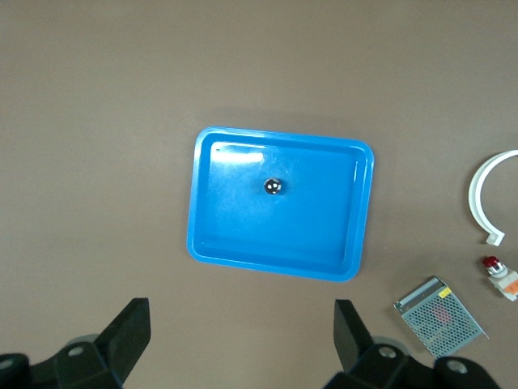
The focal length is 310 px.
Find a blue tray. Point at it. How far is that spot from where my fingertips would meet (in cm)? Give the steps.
Where the fingertips would meet: pixel (241, 316), depth ~ 16.4 cm
Blue tray: pixel (304, 230), depth ~ 61.7 cm
Ahead = object depth - fingertip depth = 61.7 - 16.4 = 45.3 cm
Right of the fingertips ~ 9.5 cm
Down from the fingertips ~ 0.2 cm
Total distance = sqrt(ahead**2 + right**2 + down**2) = sqrt(45.3**2 + 9.5**2 + 0.2**2) = 46.3 cm
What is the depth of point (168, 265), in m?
0.653
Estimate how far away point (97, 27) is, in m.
0.633
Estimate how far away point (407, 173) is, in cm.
58.9
